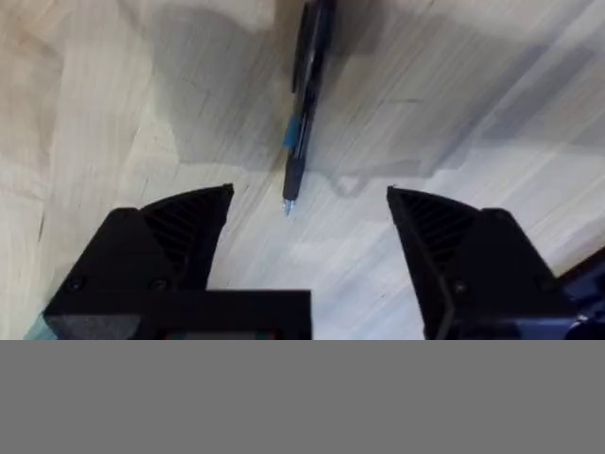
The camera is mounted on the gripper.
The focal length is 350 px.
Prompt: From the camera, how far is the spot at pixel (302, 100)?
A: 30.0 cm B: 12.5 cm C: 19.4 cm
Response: C

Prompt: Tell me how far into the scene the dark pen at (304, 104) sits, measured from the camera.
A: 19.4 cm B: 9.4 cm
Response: A

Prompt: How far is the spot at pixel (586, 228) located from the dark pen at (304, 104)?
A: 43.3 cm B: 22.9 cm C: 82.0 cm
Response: B

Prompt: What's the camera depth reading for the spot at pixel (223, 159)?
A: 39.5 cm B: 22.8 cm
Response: B

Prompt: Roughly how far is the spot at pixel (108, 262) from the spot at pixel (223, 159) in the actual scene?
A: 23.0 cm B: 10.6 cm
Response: B

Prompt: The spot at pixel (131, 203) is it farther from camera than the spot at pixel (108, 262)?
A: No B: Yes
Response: B

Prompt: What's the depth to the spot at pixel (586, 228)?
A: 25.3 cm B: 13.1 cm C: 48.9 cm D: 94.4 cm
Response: A

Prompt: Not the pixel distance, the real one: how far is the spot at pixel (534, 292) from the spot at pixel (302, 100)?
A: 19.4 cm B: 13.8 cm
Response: B

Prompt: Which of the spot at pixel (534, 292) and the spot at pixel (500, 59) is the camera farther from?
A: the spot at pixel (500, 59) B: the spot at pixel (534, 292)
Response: A

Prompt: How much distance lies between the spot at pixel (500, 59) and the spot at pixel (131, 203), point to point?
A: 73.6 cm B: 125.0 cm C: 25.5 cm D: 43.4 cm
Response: C

